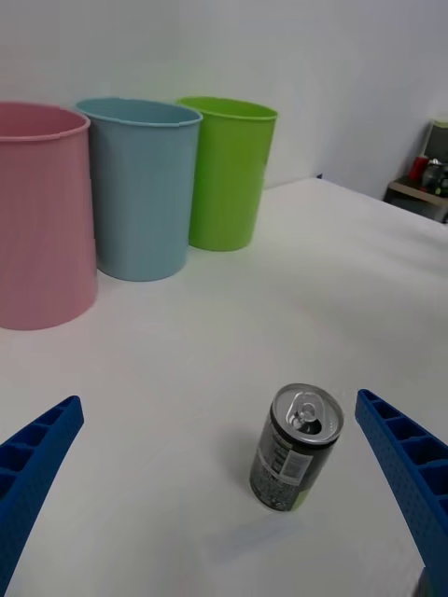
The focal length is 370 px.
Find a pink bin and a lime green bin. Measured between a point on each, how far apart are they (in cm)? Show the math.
Pink bin: at (47, 245), depth ≈ 39.5 cm
Lime green bin: at (233, 147), depth ≈ 54.9 cm
Offset in the image plane ≈ 26.8 cm
Depth offset = 54.9 - 39.5 = 15.4 cm
Distance = sqrt(offset in the image plane^2 + depth offset^2) = sqrt(26.8^2 + 15.4^2) = 30.9 cm
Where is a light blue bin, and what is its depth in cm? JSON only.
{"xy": [142, 171], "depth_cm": 45.6}
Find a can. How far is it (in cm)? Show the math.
Location: (299, 430)
Opposite edges: (262, 431), (324, 462)
Span in pixels = sqrt((324 - 262)^2 + (462 - 431)^2) = 69 px
Real span ≈ 4.9 cm
Depth = focal length * real span / span in pixels = 370 * 4.9 / 69 = 26.3 cm
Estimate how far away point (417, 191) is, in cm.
153.7
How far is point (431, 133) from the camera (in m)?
1.55
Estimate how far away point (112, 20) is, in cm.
48.7
